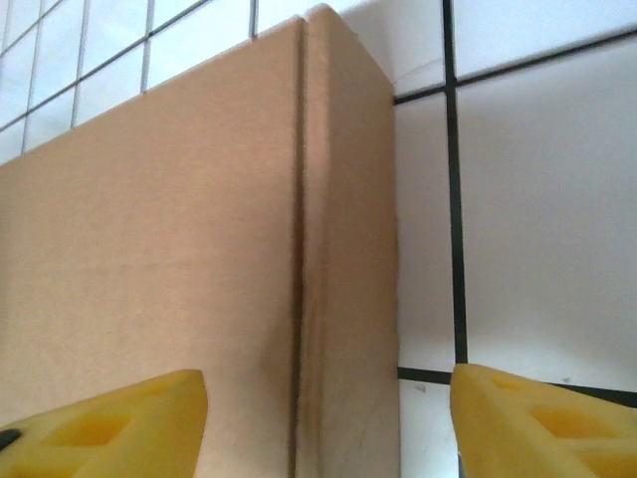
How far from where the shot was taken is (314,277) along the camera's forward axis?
0.105 metres

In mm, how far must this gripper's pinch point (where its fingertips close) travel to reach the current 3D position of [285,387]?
14

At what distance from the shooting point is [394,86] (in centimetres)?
15.1

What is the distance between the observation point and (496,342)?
0.391 ft

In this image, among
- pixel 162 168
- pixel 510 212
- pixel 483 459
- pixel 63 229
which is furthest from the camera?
pixel 63 229

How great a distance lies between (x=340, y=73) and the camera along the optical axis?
118 millimetres

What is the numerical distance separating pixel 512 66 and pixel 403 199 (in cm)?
5.5

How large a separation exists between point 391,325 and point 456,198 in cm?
4.8

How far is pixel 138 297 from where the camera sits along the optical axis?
146mm

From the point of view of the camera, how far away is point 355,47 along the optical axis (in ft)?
0.419

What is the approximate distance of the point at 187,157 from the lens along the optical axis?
137 mm

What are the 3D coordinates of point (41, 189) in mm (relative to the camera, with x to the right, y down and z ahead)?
(-145, -28, 203)

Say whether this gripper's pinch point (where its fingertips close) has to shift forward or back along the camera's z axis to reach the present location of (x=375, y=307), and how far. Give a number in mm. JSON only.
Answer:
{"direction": "forward", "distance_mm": 32}

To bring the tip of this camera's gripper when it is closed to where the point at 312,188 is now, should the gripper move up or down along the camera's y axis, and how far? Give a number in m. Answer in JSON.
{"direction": "up", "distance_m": 0.049}

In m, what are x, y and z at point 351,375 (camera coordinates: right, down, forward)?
(0.009, 0.037, 0.111)

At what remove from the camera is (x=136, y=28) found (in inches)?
10.83

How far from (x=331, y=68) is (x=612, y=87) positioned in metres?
0.080

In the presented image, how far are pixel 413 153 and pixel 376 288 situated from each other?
5.2 centimetres

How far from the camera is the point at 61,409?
0.235 feet

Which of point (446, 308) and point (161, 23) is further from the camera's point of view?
point (161, 23)

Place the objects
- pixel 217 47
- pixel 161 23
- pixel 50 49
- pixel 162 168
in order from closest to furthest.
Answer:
pixel 162 168, pixel 217 47, pixel 161 23, pixel 50 49

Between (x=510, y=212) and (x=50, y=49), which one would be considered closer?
(x=510, y=212)

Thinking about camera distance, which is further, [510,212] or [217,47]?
[217,47]

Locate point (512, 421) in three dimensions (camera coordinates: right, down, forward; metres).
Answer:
(0.032, 0.029, 0.064)

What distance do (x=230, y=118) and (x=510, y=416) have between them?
0.111 meters

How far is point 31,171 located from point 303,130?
0.608ft

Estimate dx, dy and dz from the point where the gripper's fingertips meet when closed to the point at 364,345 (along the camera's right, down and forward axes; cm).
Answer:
(1.2, -0.4, 2.5)
